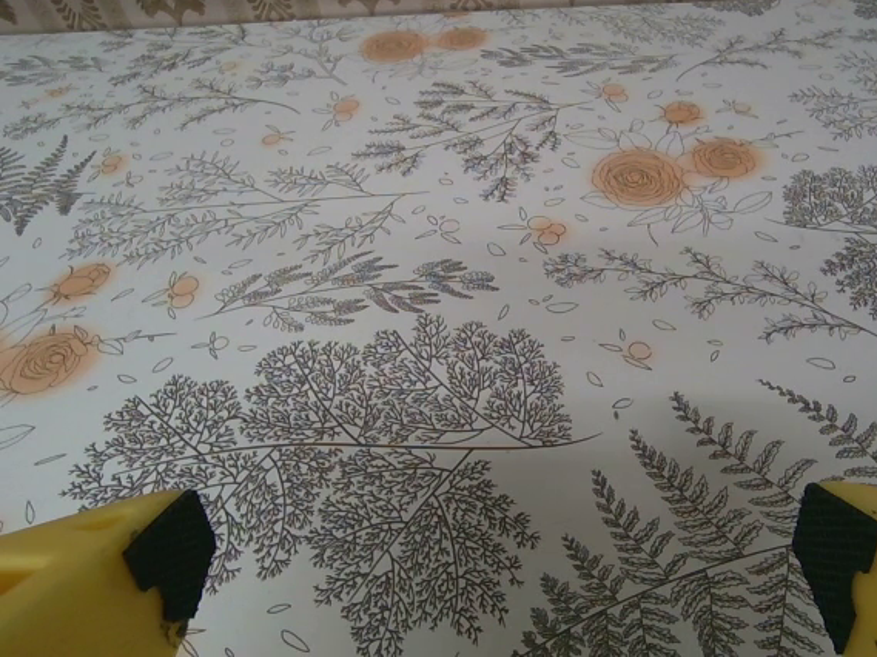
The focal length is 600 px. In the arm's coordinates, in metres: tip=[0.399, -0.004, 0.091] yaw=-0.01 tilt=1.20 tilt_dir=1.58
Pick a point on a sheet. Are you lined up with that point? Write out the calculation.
Sheet: pixel (501, 313)
Where the gripper would land if lowered straight down: (522, 640)
Offset right in the image ≈ -0.003 m
Offset up in the image ≈ 0.105 m
Image right, in the arm's axes = (cos(yaw), sin(yaw)) = (cos(-0.01), sin(-0.01)) = (1.000, -0.010)
Image up, in the arm's axes = (-sin(yaw), cos(yaw)) = (0.010, 1.000)
Move = offset right * image right + offset up * image up = -0.003 * (1.000, -0.010) + 0.105 * (0.010, 1.000) = (-0.002, 0.105) m
Goal = tip + move = (0.399, -0.004) + (-0.002, 0.105) = (0.397, 0.101) m
Distance to move = sqrt((-0.002)^2 + 0.105^2) = 0.105 m
Lined up (within 0.02 m)? 0.105 >= 0.02, so no
